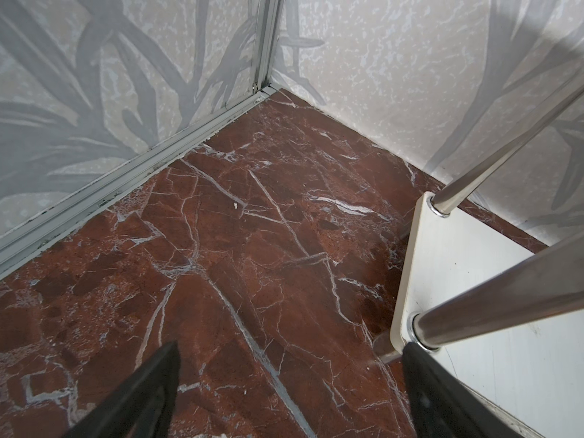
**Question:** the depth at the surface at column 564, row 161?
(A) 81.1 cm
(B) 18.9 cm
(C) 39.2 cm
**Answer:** C

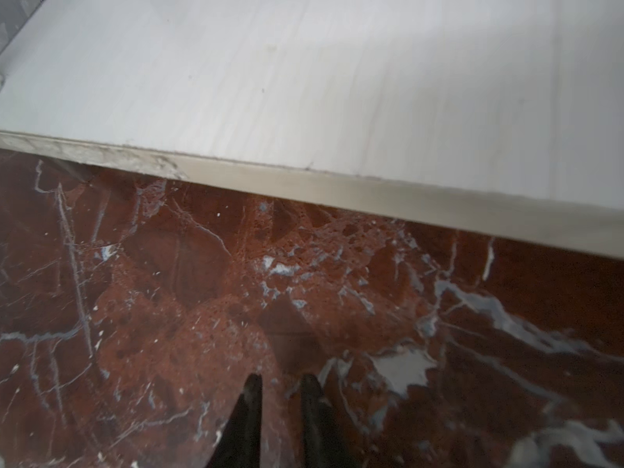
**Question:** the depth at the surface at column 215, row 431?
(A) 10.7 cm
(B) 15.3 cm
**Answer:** A

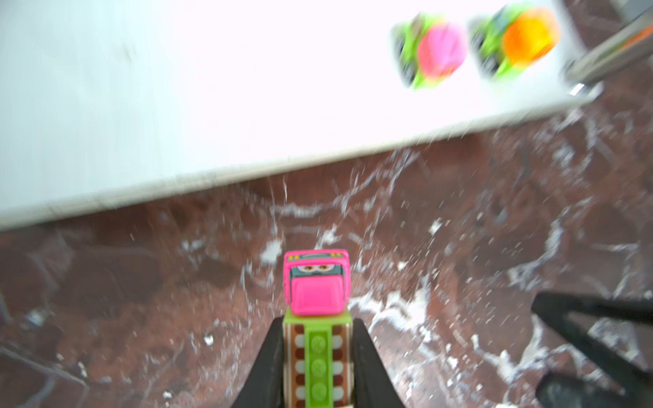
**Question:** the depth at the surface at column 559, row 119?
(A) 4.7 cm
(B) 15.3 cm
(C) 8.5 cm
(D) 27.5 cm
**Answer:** D

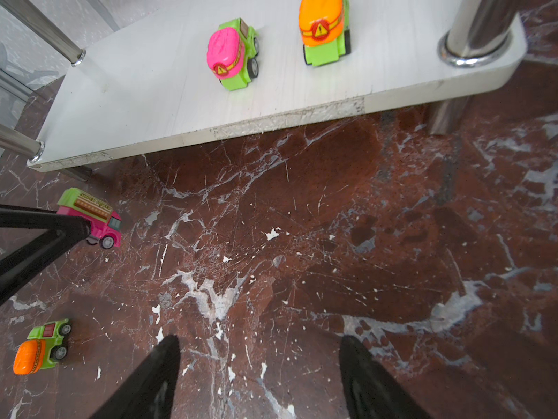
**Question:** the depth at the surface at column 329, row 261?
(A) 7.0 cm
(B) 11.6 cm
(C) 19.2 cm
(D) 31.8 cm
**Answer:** C

